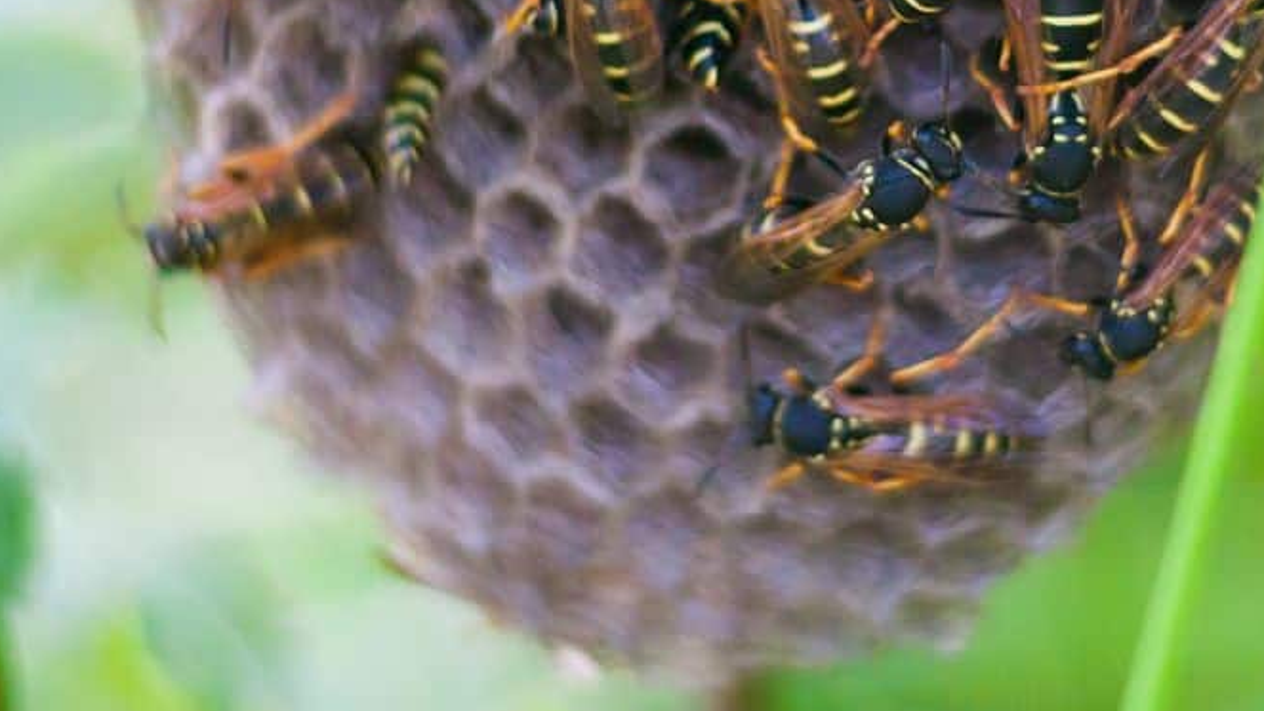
Give me the depth of the wasp at pixel [1141, 290]. Answer: Close to 0.163 meters.
